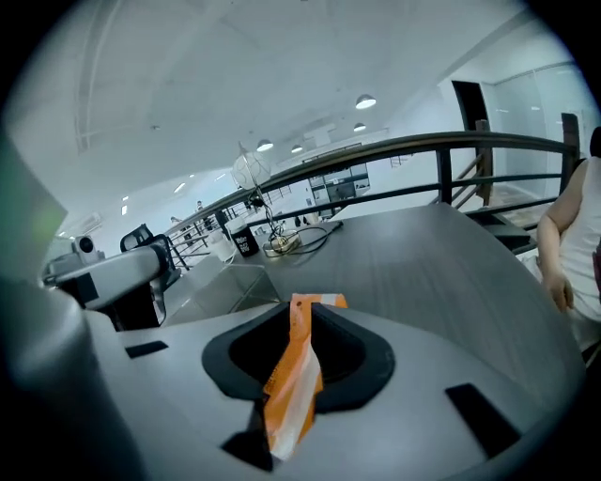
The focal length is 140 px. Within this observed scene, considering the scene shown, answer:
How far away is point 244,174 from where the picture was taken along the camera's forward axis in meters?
0.413

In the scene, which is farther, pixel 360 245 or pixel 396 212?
pixel 396 212

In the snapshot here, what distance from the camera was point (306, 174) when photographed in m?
0.638

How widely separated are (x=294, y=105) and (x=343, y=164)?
4.494 meters

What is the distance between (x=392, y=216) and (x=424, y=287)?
318mm

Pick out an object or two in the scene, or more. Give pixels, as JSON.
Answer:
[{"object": "pack", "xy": [296, 376]}]

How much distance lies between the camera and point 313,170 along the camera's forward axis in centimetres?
61.8

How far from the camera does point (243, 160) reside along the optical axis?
0.398 meters

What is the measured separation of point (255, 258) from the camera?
0.516 meters

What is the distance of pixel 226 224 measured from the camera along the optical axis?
520mm

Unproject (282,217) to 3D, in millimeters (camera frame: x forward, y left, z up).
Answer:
(820, 109, 107)

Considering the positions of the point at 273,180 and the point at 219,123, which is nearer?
the point at 273,180

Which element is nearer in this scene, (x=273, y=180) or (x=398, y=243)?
(x=398, y=243)

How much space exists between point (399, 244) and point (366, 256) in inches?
3.69

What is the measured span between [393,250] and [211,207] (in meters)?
1.133

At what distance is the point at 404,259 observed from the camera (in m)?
0.269

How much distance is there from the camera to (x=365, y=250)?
347 millimetres

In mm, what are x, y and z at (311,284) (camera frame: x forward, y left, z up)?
(312, -24, -110)
